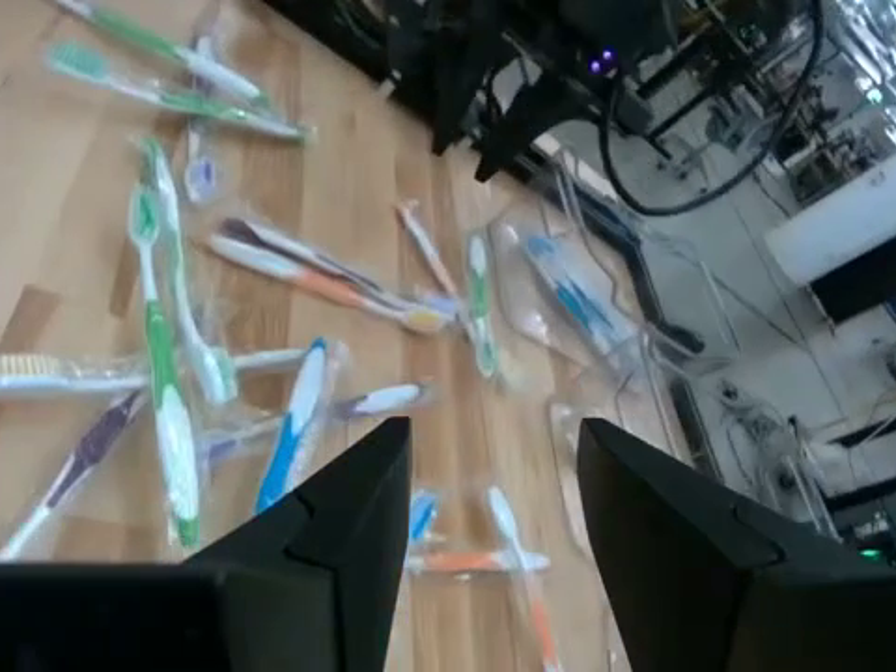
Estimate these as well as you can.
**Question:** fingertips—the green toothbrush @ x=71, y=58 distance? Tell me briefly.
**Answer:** 15.1 inches away.

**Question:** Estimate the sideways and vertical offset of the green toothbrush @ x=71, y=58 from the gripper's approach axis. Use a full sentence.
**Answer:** It's 9.0 inches left and 3.4 inches up in the gripper's frame.

